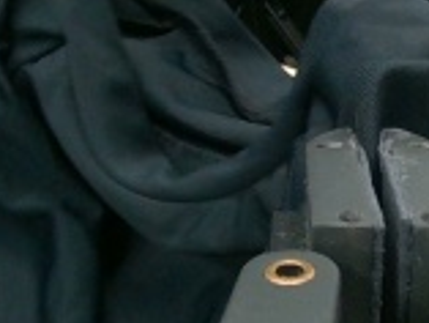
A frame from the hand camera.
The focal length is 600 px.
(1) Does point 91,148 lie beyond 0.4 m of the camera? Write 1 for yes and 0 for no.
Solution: 0
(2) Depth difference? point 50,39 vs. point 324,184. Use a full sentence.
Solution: Measured from the camera, point 50,39 sits behind point 324,184 by 0.106 m.
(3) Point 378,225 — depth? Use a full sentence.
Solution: The photo places point 378,225 at a depth of 0.082 m.
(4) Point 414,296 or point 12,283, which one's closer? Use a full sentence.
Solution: Between point 12,283 and point 414,296, the one more in the foreground is point 414,296.
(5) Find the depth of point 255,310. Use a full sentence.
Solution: Looking through the camera, point 255,310 is about 0.068 m away.
